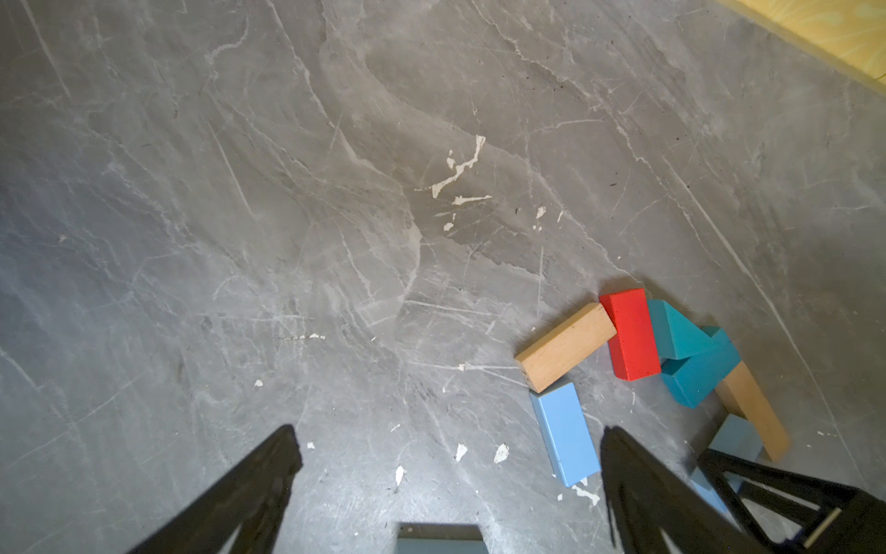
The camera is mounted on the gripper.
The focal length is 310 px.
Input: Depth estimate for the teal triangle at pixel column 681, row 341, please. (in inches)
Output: 8.7 inches.
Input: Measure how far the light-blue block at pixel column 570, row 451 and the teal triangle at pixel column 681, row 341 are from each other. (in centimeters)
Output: 10.8 centimeters.
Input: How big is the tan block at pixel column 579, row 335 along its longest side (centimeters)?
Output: 7.6 centimeters.
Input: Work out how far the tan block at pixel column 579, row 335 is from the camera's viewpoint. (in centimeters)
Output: 22.3 centimeters.
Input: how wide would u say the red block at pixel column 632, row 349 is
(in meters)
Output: 0.033 meters.
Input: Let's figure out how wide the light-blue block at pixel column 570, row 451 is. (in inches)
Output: 1.2 inches.
